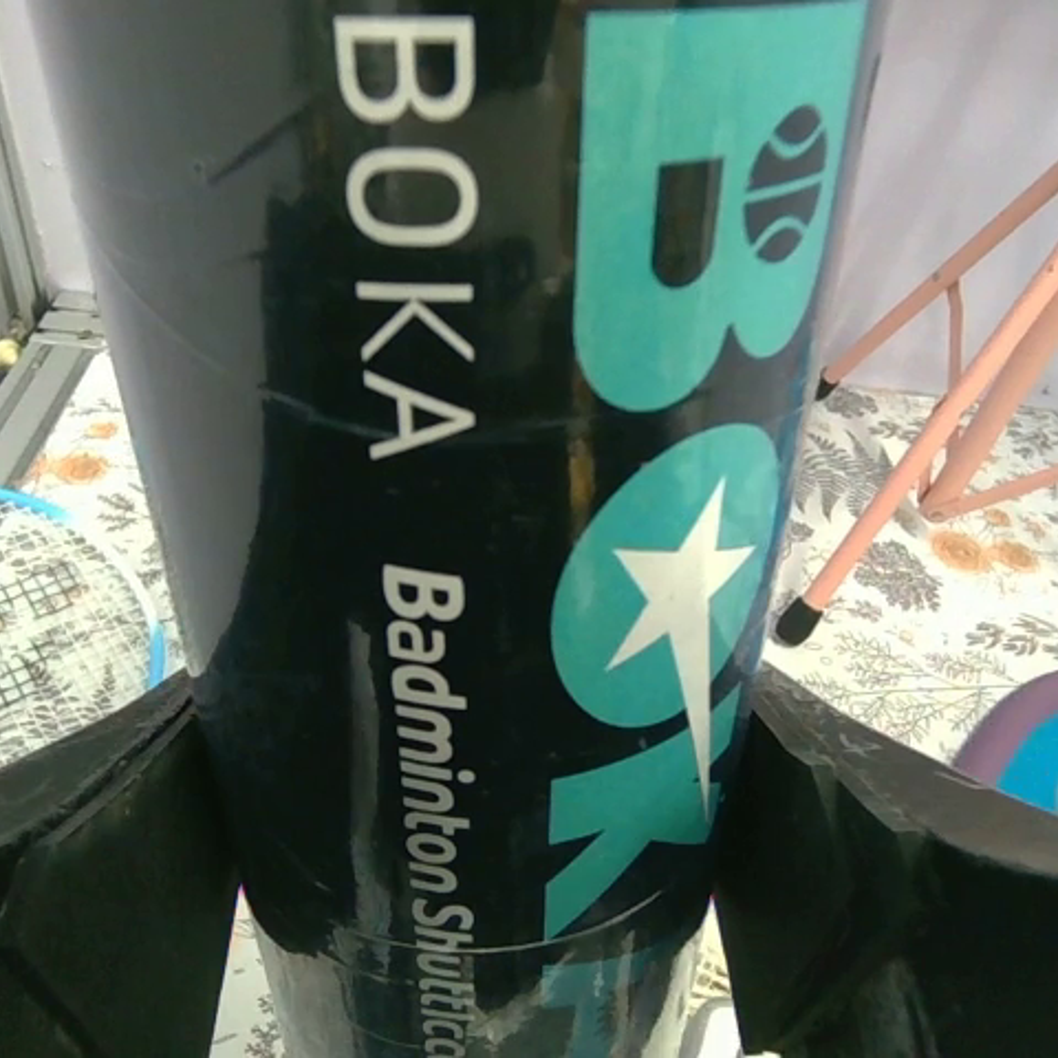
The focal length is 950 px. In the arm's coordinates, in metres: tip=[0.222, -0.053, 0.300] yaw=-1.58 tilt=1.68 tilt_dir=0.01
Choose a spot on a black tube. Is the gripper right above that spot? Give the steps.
Black tube: pixel (459, 210)
Going straight down, the gripper lands: below the picture
Offset right in the picture ≈ -0.013 m
Offset up in the picture ≈ -0.036 m (as if seen from straight overhead; perspective puts the point's pixel above the landing spot)
Picture right, in the arm's axes = (cos(yaw), sin(yaw)) = (cos(-1.58), sin(-1.58)) = (-0.009, -1.000)
Picture up, in the arm's axes = (-sin(yaw), cos(yaw)) = (1.000, -0.009)
Move = offset right × picture right + offset up × picture up = -0.013 × (-0.009, -1.000) + (-0.036) × (1.000, -0.009) = (-0.036, 0.013) m
Goal = tip + move = (0.222, -0.053) + (-0.036, 0.013) = (0.186, -0.040) m
Distance to move = √((-0.036)² + 0.013²) = 0.038 m
Lined up (within 0.02 m)? 0.038 ≥ 0.02, so no
